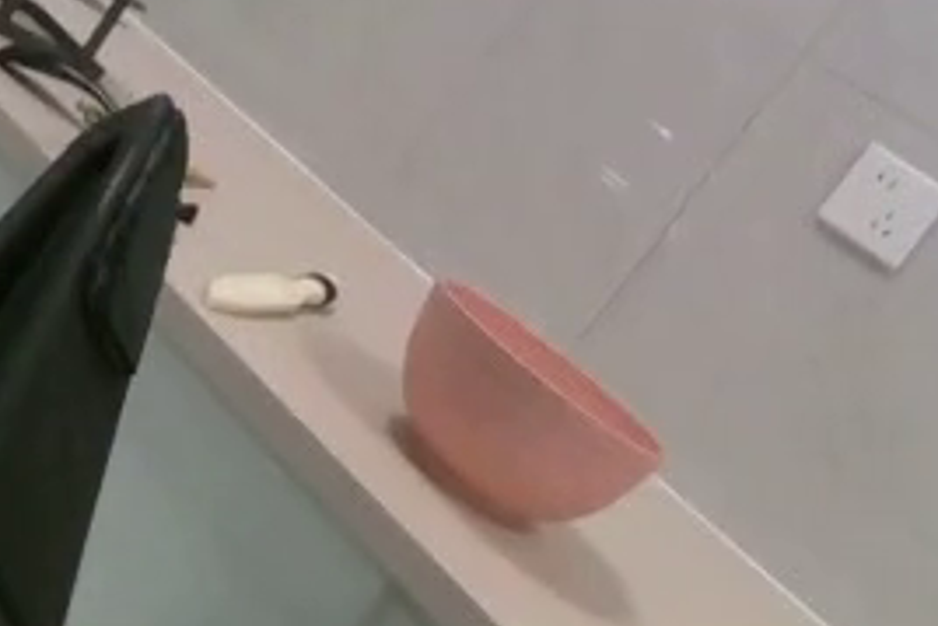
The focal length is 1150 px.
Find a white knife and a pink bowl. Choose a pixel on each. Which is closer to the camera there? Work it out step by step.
White knife: at (267, 292), depth ≈ 56.7 cm
Pink bowl: at (530, 410), depth ≈ 50.3 cm
Compare the depths: 50.3 < 56.7
Closer: pink bowl
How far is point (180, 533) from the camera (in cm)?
49.3
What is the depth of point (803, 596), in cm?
94.0
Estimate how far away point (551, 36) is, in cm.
115.7
